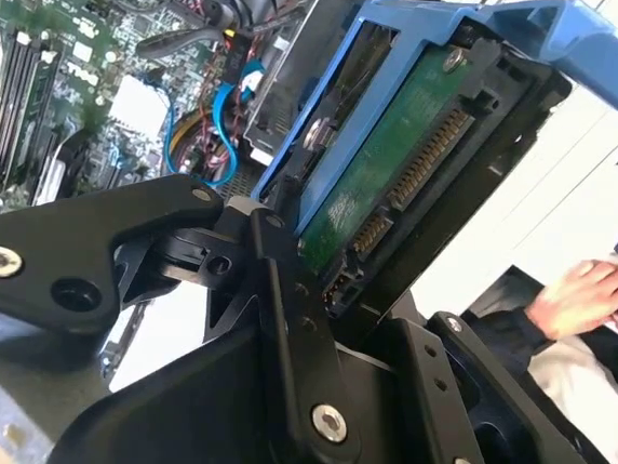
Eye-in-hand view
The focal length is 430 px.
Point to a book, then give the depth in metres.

Not in view

Point to the disk, then give the depth in metres.

(x=400, y=157), 0.102 m

